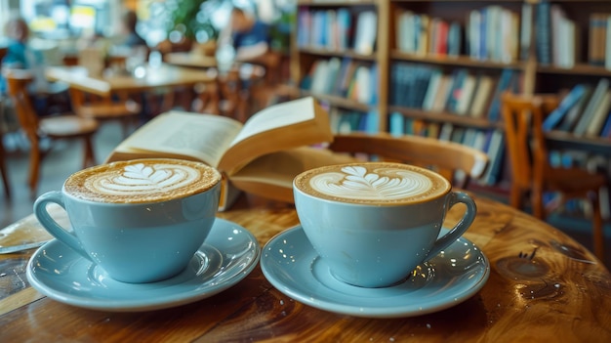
- What's the z-distance of the blue saucer @ <169, 292> from the camera? Roughly is fine.
- It's about 66 cm away.
- What's the depth of the open book @ <241, 146> in this frame? Roughly is fine.
- About 83 cm.
- Find the distance between the light blue cup @ <134, 232> and the camera. Roughly is fine.
- Its depth is about 64 cm.
